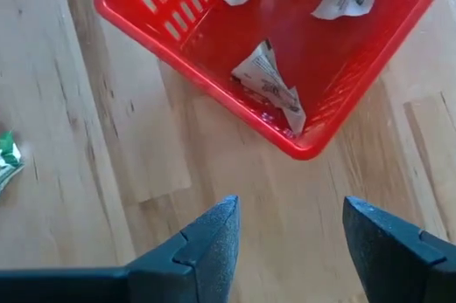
the red basket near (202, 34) lateral side relative to the gripper = left
range to the pale green packet from gripper tips (millimetres) = 176
gripper-frame vertical shift to the red basket (millimetres; positive means down) = -66
